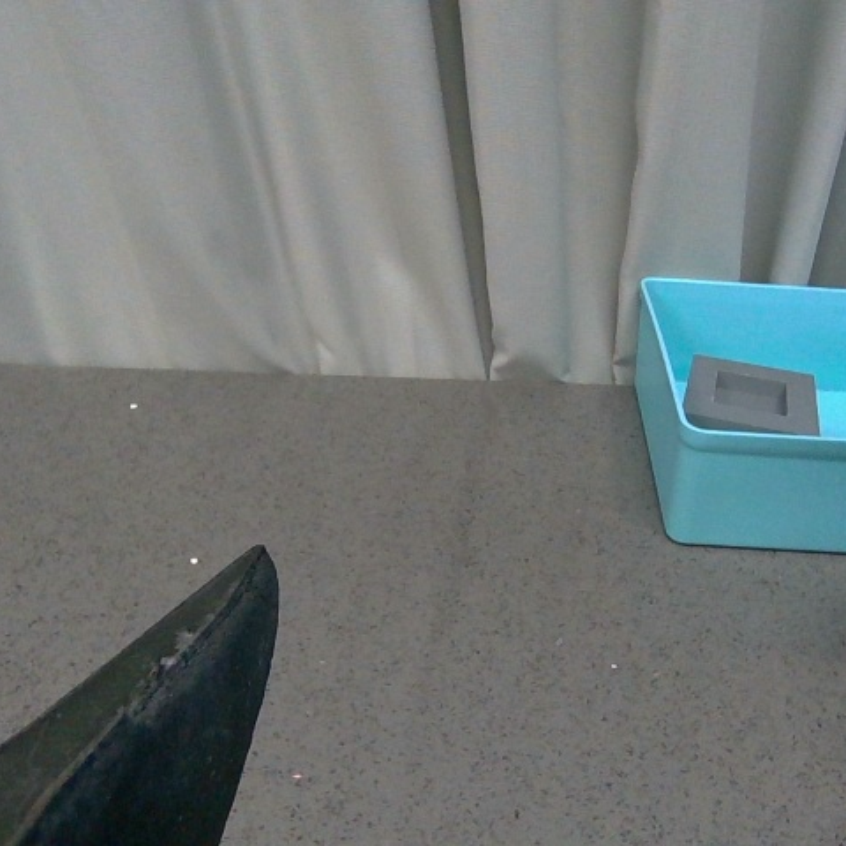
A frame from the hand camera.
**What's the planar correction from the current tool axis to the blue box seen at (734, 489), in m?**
0.142 m to the right, then 0.188 m down

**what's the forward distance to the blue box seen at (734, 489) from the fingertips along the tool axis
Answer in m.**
roughly 0.292 m

